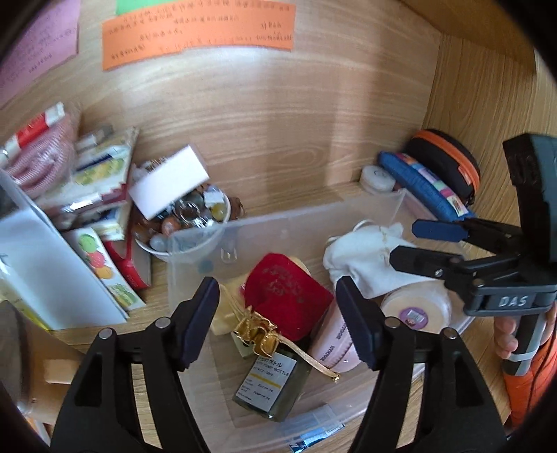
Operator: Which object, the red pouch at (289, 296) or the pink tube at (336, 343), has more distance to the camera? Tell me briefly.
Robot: My answer is the red pouch.
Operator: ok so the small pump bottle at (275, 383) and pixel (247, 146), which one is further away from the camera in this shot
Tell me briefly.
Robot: Looks like pixel (247, 146).
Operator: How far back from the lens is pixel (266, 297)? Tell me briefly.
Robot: It's 14.7 centimeters away.
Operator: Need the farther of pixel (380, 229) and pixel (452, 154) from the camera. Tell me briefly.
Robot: I think pixel (452, 154).
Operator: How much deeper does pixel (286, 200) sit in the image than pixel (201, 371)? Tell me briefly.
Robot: Close to 17.7 centimeters.
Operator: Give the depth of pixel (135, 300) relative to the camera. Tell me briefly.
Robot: I'd estimate 16.9 centimeters.
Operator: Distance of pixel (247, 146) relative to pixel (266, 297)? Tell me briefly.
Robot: ~18.5 centimeters
